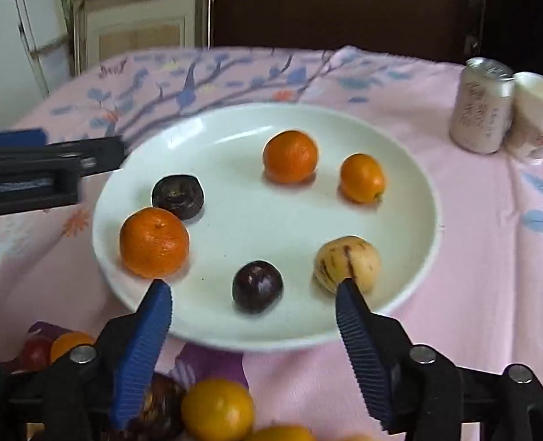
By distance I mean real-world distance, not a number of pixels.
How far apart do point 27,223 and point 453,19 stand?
3.730 ft

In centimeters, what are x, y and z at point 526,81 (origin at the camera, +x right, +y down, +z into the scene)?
(27.6, -14.2, 28.2)

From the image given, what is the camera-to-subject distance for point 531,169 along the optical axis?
0.30 meters

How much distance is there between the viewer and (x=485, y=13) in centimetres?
72.3

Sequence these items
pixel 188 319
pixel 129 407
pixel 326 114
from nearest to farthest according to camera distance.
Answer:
pixel 129 407
pixel 188 319
pixel 326 114

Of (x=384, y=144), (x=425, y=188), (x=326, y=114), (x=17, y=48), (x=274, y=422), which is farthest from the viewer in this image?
(x=17, y=48)

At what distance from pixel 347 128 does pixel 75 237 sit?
0.882 feet

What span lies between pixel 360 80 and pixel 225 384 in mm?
418

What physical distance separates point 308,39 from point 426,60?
385mm

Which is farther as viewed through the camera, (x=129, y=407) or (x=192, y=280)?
(x=192, y=280)

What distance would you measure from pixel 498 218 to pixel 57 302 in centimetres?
36.7

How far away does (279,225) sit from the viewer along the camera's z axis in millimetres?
268

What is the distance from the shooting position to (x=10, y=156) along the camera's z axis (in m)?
0.10

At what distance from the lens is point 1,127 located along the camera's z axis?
104.1cm

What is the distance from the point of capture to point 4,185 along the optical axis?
10.2cm

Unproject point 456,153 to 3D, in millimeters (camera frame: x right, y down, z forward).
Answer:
(197, -67, 331)

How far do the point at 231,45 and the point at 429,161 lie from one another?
981mm

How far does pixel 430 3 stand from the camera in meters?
0.83

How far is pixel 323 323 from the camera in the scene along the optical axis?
0.20 meters

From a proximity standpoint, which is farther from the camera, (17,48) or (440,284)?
(17,48)

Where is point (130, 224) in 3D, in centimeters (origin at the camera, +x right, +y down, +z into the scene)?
(-9.1, 0.3, 21.5)

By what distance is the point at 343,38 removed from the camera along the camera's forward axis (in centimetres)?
98.7
